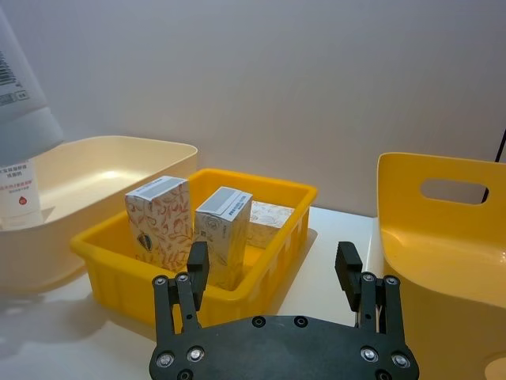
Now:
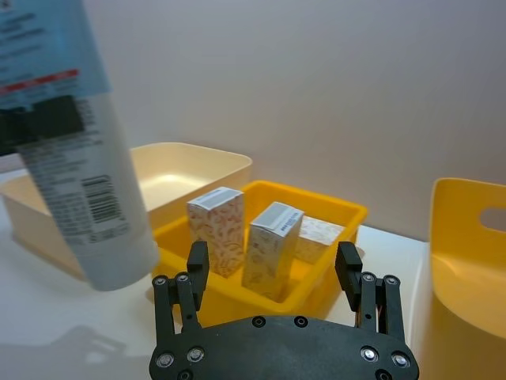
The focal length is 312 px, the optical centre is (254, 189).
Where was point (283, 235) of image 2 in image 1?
[231, 220]
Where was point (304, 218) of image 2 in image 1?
[255, 203]
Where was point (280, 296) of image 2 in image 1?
[233, 285]
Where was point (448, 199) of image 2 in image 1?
[392, 174]
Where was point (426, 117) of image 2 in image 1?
[367, 95]
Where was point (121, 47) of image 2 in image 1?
[40, 30]
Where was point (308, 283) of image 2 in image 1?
[261, 267]
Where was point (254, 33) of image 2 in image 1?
[190, 13]
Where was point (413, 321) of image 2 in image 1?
hidden
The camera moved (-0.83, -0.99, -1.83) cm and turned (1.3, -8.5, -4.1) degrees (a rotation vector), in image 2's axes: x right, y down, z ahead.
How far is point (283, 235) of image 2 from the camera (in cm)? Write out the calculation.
Match in image 1: (231, 220)
Lens distortion: small
With the camera's turn undone = (231, 220) rotated by (-1.3, 8.5, 4.1) degrees = (275, 227)
Shift in x = 275 - 283 = -8 px, too small to triangulate
Depth: about 27.9 cm
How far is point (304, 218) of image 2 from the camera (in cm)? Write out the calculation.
Match in image 1: (255, 203)
Lens distortion: small
With the camera's turn undone = (255, 203) rotated by (-1.3, 8.5, 4.1) degrees = (300, 212)
Shift in y = 212 - 218 = -6 px, too small to triangulate
Depth: about 45.2 cm
